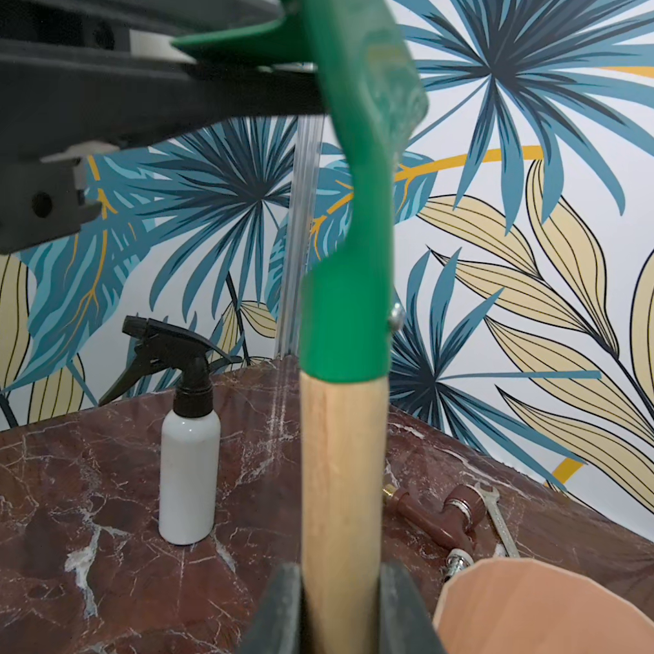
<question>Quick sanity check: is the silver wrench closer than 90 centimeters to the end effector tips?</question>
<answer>yes</answer>
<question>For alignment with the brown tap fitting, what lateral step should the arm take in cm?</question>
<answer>10.7 to the right</answer>
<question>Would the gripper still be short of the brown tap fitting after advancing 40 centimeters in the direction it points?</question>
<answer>no</answer>
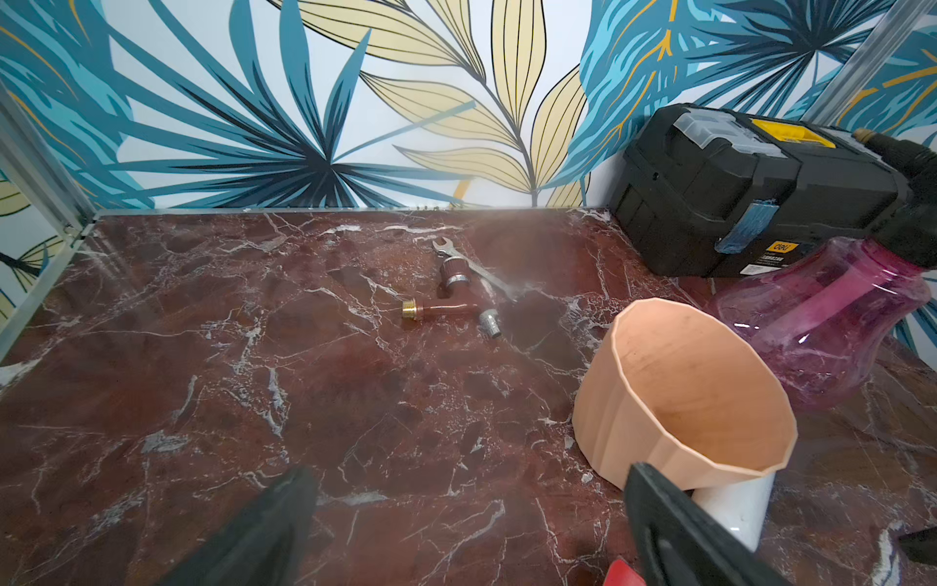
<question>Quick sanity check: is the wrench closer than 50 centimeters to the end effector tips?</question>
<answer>yes</answer>
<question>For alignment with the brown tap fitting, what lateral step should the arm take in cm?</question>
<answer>0.4 to the left</answer>
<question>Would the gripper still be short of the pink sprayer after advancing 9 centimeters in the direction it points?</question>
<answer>yes</answer>
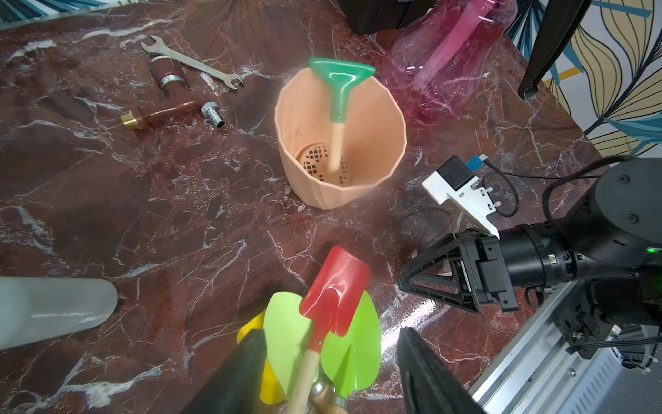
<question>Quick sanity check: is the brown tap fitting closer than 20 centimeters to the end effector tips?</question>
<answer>no</answer>
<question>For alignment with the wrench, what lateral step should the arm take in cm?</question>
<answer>25.5 to the left</answer>
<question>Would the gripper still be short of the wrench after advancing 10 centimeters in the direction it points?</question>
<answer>yes</answer>
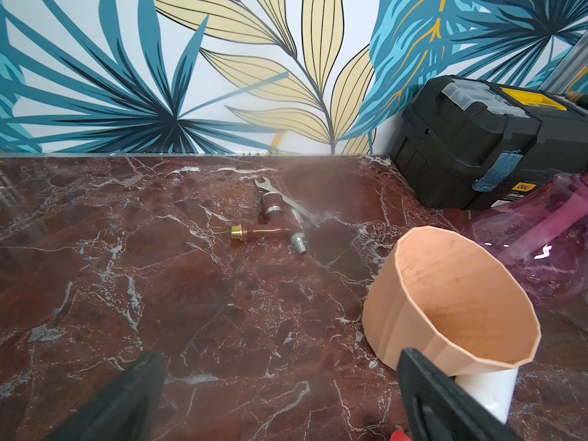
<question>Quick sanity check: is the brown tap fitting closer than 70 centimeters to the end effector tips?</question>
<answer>yes</answer>
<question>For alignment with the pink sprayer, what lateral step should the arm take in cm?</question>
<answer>35.8 to the right</answer>
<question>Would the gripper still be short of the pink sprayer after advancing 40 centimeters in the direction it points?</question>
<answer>no</answer>
